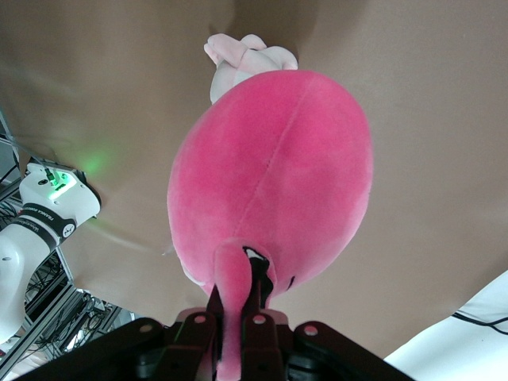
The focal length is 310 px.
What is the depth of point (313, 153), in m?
0.17
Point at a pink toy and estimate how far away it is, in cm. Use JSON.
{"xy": [271, 182], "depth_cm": 16.7}
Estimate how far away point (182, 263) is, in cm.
18.0
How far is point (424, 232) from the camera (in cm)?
61.2
